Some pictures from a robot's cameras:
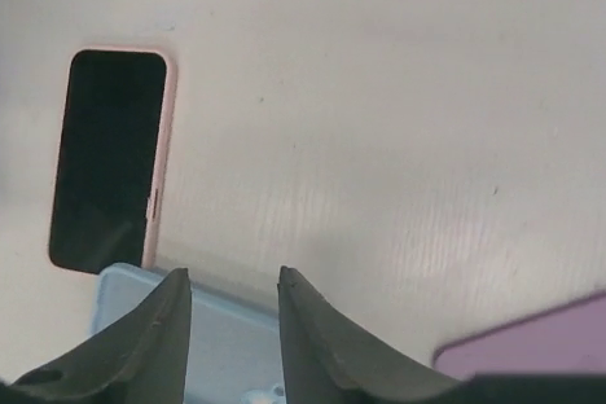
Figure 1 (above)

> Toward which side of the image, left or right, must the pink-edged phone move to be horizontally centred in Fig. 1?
right
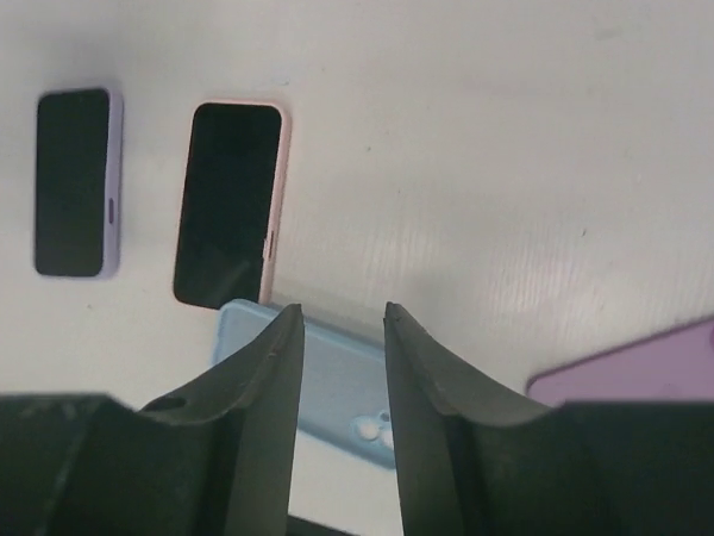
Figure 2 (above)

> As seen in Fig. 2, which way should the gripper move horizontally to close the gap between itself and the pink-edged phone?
left
